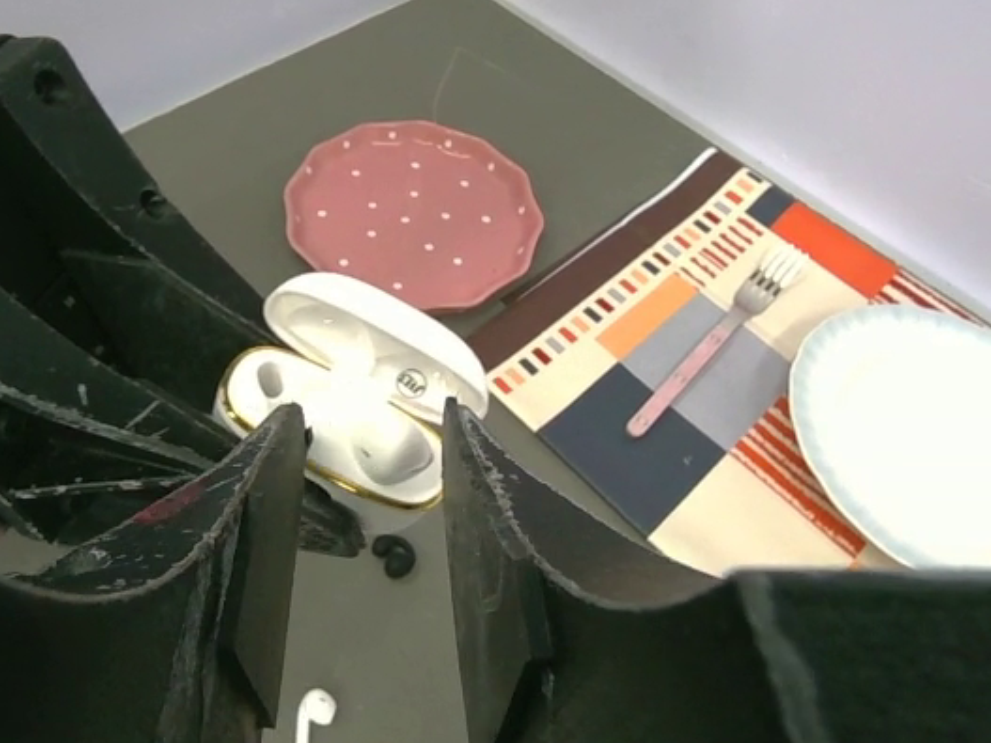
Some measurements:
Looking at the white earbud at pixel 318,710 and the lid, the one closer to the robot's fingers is the lid.
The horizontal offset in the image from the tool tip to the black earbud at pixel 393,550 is 6 millimetres to the right.
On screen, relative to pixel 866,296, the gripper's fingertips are lower.
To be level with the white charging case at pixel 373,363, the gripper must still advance 16 millimetres.
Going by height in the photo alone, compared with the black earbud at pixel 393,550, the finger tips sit higher.
